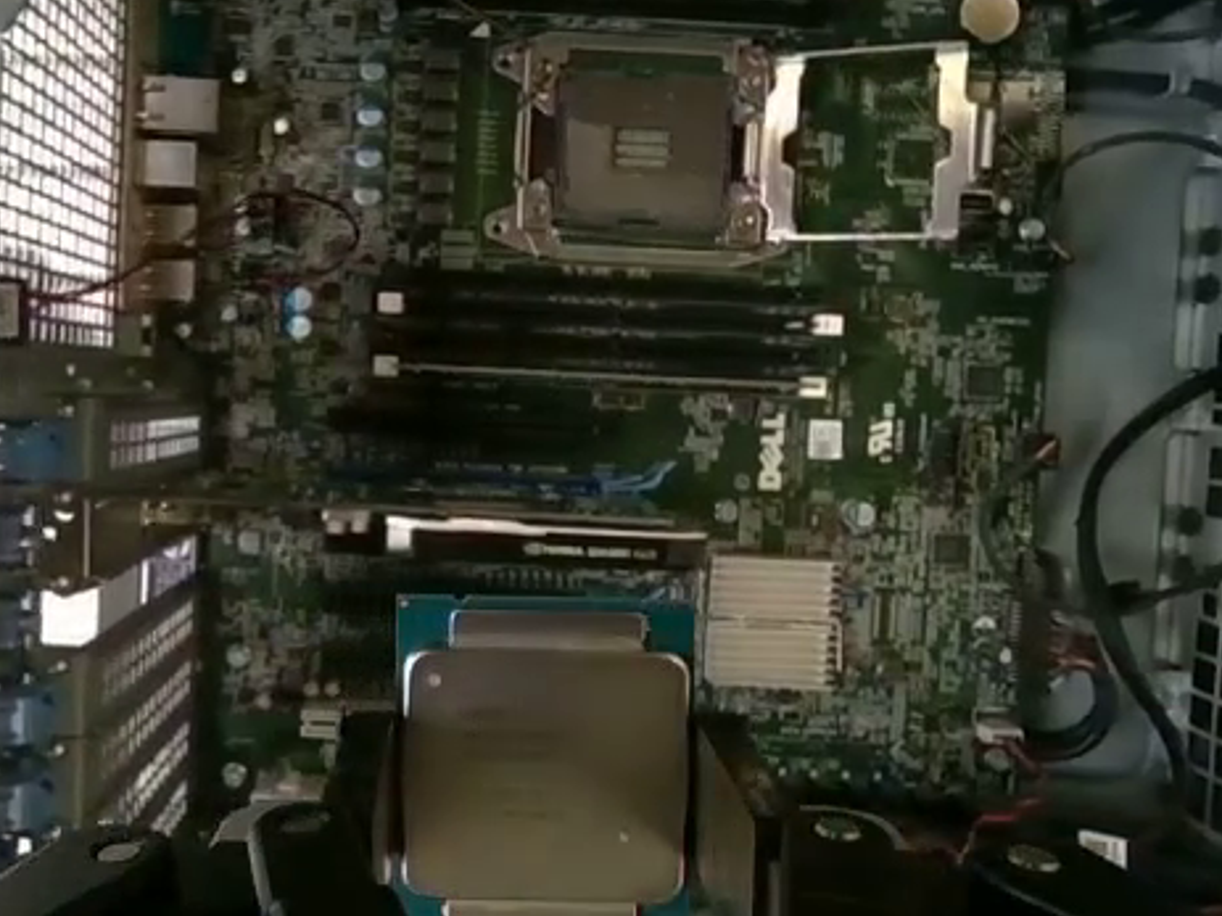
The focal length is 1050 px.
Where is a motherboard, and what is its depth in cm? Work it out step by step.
Position in the image: (624, 228)
Edge pixels: (178, 343), (1043, 343)
Size in pixels = 1043 - 178 = 865 px
Physical size ≈ 29.5 cm
Distance = focal length · physical size / size in pixels = 1050 · 29.5 / 865 = 35.8 cm
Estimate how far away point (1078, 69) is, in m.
0.367
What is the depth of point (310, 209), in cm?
35.2
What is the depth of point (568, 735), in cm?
15.7
